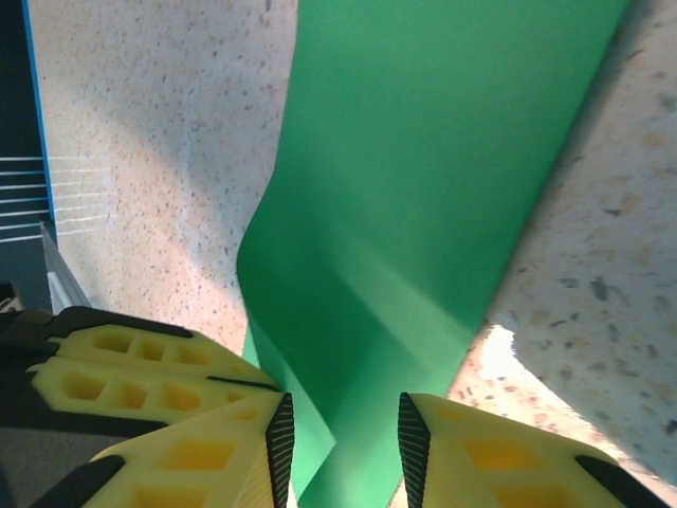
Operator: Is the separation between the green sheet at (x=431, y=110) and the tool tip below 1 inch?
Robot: No.
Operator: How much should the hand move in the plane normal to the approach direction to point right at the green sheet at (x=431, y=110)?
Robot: Right by 2.2 cm, up by 5.9 cm.
